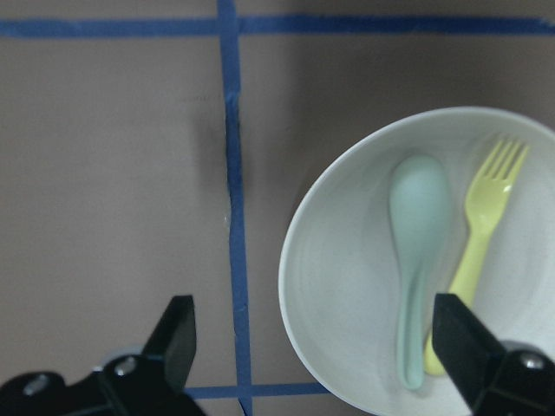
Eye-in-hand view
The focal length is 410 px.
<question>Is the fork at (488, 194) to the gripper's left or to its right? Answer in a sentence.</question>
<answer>The answer is right.</answer>
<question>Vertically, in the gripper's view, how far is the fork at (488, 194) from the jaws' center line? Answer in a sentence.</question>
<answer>Jog 1.1 inches up.</answer>
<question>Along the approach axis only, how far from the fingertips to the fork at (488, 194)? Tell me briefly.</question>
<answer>Roughly 3.6 inches.</answer>
